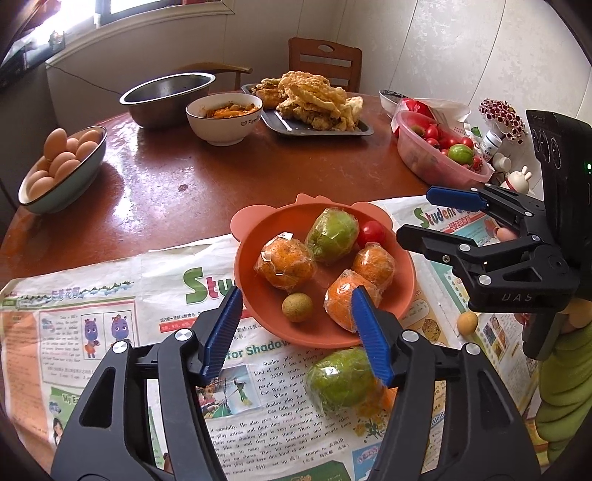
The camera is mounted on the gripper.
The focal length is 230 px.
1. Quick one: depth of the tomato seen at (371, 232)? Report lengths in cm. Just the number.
20.0
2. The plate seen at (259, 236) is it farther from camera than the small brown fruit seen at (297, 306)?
yes
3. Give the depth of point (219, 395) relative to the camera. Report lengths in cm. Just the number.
12.7
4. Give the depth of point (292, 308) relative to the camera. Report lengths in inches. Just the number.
6.2
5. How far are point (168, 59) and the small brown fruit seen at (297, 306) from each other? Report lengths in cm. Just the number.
113.3
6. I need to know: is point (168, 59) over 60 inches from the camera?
no
